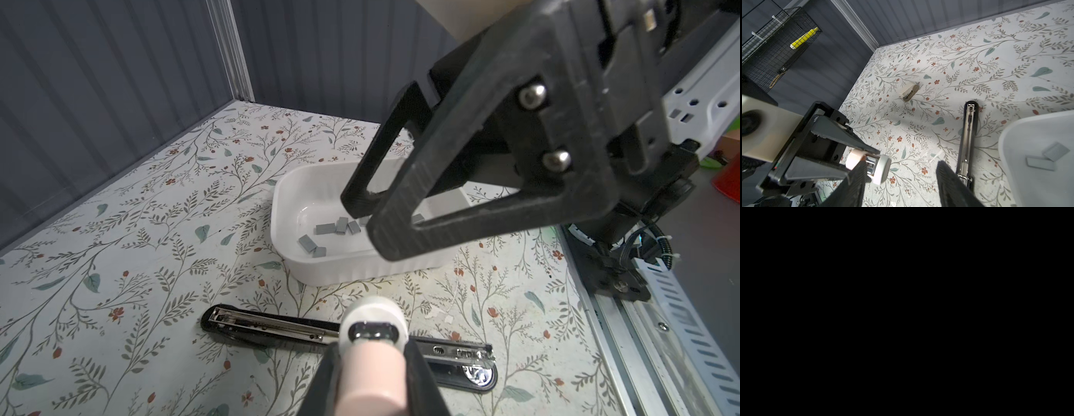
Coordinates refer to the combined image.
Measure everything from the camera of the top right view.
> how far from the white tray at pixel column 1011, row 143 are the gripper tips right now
19 centimetres
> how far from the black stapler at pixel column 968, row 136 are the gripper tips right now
19 centimetres
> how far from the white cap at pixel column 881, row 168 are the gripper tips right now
3 centimetres
